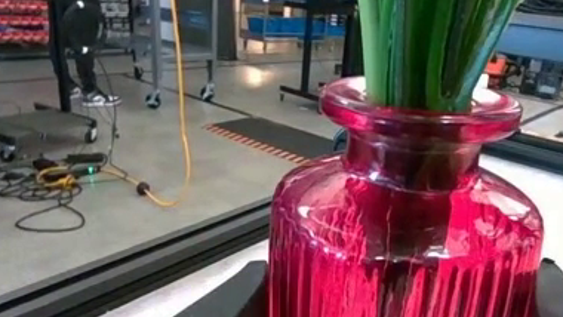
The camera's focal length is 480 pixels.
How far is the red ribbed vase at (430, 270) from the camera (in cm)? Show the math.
Actual span ≈ 5.1 cm
Edge pixels: (270, 270), (537, 270)
Span in pixels = 537 − 270 = 267 px
Distance = focal length × actual span ÷ span in pixels = 480 × 5.1 ÷ 267 = 9.2 cm
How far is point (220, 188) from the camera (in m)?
2.443
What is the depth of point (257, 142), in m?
3.166
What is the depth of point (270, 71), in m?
5.151
